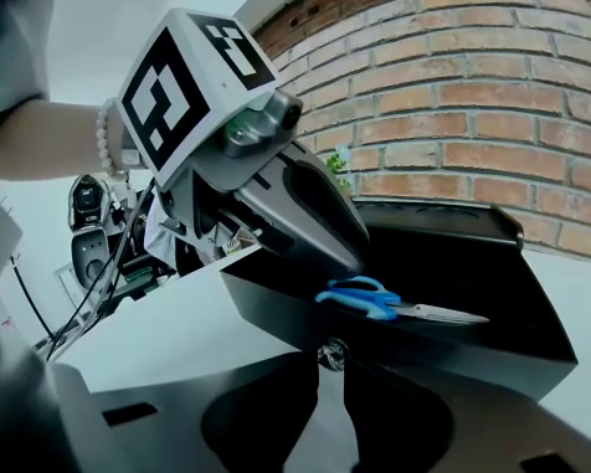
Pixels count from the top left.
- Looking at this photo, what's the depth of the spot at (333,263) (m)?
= 0.122
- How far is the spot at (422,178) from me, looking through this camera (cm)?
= 32.8
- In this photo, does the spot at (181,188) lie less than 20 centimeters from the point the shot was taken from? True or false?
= True
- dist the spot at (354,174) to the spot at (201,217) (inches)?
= 16.2
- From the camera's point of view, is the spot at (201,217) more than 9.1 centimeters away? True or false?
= True
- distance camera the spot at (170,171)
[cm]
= 9.2
